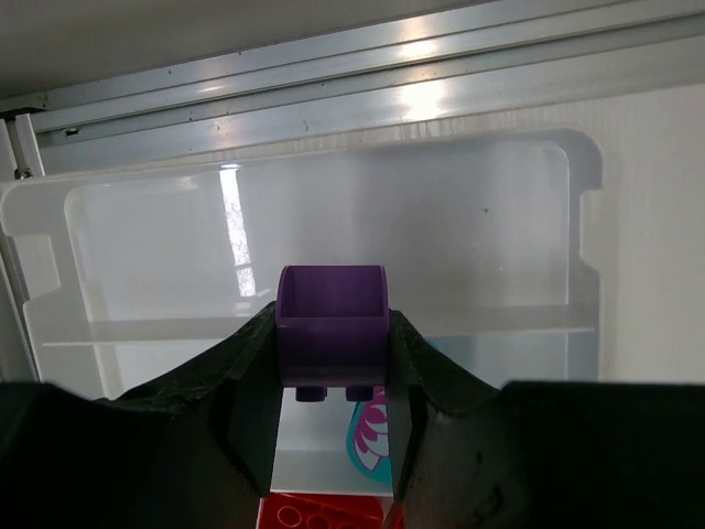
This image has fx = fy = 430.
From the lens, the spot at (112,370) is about 9.9 inches away.
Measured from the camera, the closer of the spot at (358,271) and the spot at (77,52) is the spot at (358,271).
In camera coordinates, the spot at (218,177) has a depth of 8.5 inches.
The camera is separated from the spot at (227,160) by 8.4 inches.
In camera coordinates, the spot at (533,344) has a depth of 8.2 inches.
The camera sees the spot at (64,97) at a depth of 9.7 inches.
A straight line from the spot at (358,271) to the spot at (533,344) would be 4.7 inches long.
